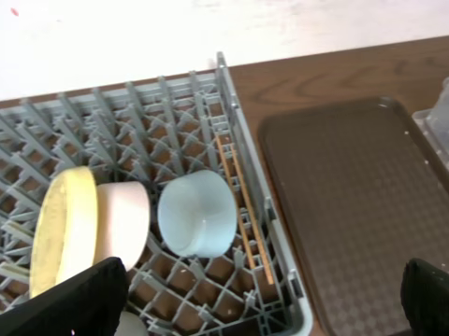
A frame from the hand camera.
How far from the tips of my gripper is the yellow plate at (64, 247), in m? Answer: 0.276 m.
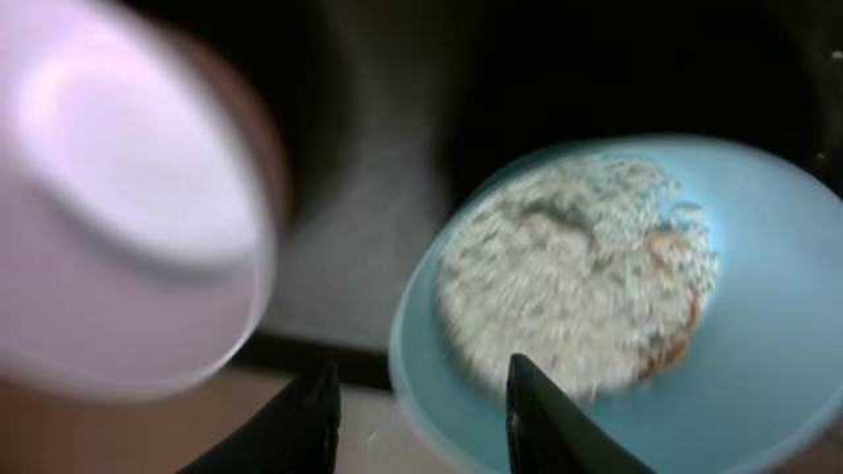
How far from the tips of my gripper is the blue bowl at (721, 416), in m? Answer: 0.097 m.
